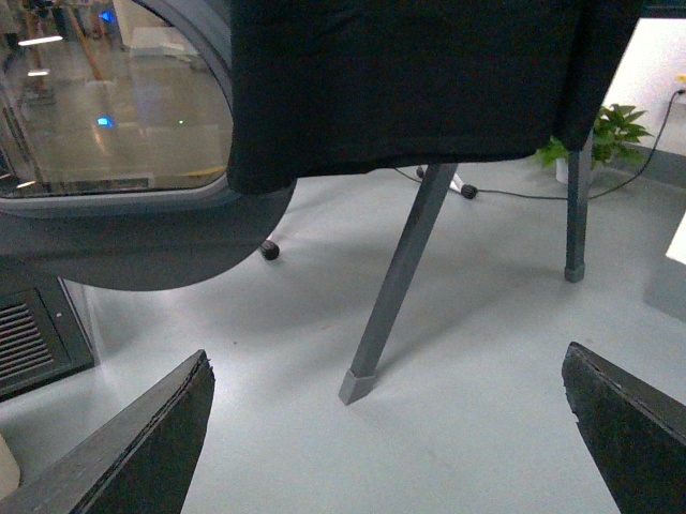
Okay, point (592, 258) versus point (448, 324): which one's closer to the camera? Use a full sentence.
Comparing how far point (592, 258) and point (448, 324) are from the camera, the nearer is point (448, 324).
Okay, point (277, 252) versus point (113, 363): which one's closer to the camera? Use a full sentence.
Comparing how far point (277, 252) and point (113, 363) are from the camera, the nearer is point (113, 363).
Okay, point (583, 369) versus point (408, 349): which one's closer to the camera? Use a full sentence.
Comparing how far point (583, 369) and point (408, 349) are from the camera, the nearer is point (583, 369).
Check whether the distance from the camera to point (194, 419) is below 50mm. Return a boolean.
False
Please compute the straight-line distance between point (113, 363) and point (194, 419). Answer in millimeters. No need to be exact. Use a full sentence.
The distance of point (113, 363) from point (194, 419) is about 902mm.
If you measured straight from point (277, 252) to point (408, 349) with a ruler, what would you get, in millimeters? No need to be exact. Use a full sentence.
Point (408, 349) lies at a distance from point (277, 252) of about 468mm.
What's the length of the vector from point (448, 324) to point (583, 369), in millimeters? No need to be exact. Use a full sentence.
The vector from point (448, 324) to point (583, 369) has a length of 806mm.
